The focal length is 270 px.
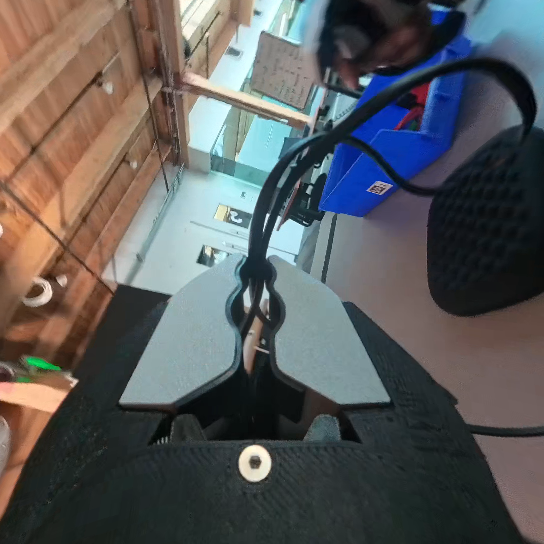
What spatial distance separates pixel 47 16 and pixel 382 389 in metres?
4.065

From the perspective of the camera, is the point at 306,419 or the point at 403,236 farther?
the point at 403,236

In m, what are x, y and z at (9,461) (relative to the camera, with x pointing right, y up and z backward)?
(-3.426, -2.486, -3.271)

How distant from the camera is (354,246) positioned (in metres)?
0.641

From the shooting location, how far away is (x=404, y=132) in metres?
0.372

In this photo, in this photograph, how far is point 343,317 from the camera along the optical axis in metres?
0.089

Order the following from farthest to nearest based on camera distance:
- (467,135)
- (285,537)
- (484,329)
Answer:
1. (467,135)
2. (484,329)
3. (285,537)

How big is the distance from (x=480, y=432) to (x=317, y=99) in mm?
3919

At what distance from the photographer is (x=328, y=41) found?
19.7 cm

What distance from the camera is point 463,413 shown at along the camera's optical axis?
0.241 m

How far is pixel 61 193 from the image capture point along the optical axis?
10.605 ft

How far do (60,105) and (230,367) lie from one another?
414.4 cm

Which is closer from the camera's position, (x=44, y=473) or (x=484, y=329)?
(x=44, y=473)

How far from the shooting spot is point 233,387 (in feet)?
0.228

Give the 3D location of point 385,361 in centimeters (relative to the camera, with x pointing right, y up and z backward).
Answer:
(3.1, -2.5, -7.5)

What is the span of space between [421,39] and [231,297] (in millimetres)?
275

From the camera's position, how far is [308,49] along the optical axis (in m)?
0.194
